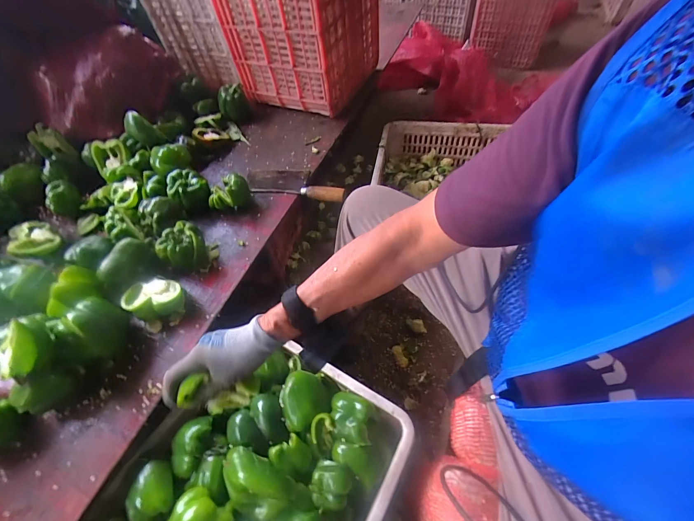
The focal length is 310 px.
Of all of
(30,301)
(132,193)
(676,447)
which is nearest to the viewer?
(676,447)

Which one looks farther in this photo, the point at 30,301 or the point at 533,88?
the point at 533,88

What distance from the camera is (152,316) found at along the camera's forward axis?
0.554 meters

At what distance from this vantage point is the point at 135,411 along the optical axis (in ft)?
1.590

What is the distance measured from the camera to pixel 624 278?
7.92 inches

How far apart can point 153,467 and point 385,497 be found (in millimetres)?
336

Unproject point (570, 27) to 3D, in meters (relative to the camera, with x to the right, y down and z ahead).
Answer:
(1.484, -1.547, 2.086)

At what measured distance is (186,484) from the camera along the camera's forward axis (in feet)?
1.517

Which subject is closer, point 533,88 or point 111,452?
point 111,452

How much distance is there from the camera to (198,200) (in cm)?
72.3

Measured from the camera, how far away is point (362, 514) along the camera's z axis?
46.5 cm

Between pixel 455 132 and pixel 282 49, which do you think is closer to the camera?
pixel 282 49

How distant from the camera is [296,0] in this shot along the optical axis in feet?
2.754

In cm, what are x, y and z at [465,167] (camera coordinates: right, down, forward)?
(11.6, -9.1, 30.8)

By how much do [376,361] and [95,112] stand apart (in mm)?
1014

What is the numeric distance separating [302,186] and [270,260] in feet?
0.977

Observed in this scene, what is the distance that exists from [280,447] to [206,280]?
0.339 meters

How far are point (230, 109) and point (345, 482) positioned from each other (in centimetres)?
96.0

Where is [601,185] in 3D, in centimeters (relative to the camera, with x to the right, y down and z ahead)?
(15.8, -4.6, 19.5)

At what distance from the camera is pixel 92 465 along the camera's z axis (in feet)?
1.462

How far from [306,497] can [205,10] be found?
1211mm

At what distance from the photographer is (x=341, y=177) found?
1241 mm

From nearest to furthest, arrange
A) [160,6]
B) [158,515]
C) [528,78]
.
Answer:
[158,515] < [160,6] < [528,78]
